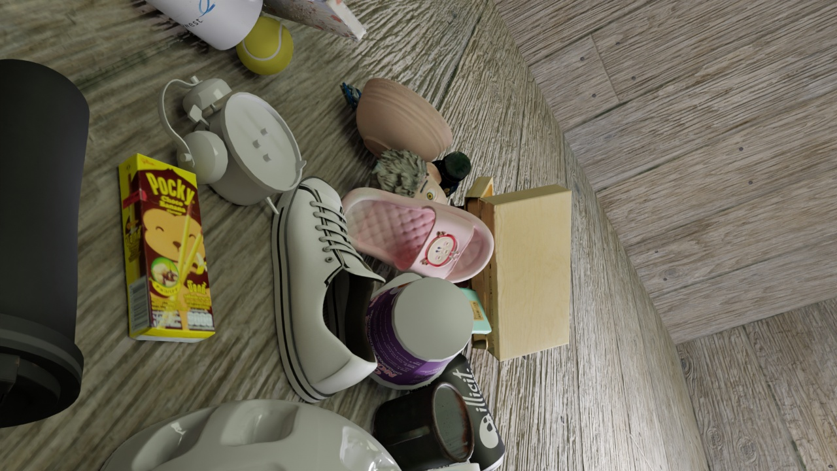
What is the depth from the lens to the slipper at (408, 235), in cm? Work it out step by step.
Edges: (343, 213), (494, 247)
True size across the view ≈ 19.5 cm
Size in pixels = √((494 - 343)² + (247 - 213)²) = 155 px
Focal length ≈ 600 px
Distance from the camera = focal length · true size / size in pixels = 600 · 19.5 / 155 = 75.5 cm
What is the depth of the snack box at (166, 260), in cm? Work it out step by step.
Edges: (158, 161), (173, 341)
True size across the view ≈ 14.6 cm
Size in pixels = √((173 - 158)² + (341 - 161)²) = 181 px
Distance from the camera = focal length · true size / size in pixels = 600 · 14.6 / 181 = 48.4 cm
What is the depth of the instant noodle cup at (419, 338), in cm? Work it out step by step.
Edges: (409, 272), (409, 389)
True size across the view ≈ 12.5 cm
Size in pixels = 389 - 272 = 117 px
Distance from the camera = focal length · true size / size in pixels = 600 · 12.5 / 117 = 64.1 cm
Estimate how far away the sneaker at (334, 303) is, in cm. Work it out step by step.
Edges: (317, 177), (328, 397)
True size across the view ≈ 22.6 cm
Size in pixels = √((328 - 317)² + (397 - 177)²) = 220 px
Distance from the camera = focal length · true size / size in pixels = 600 · 22.6 / 220 = 61.6 cm
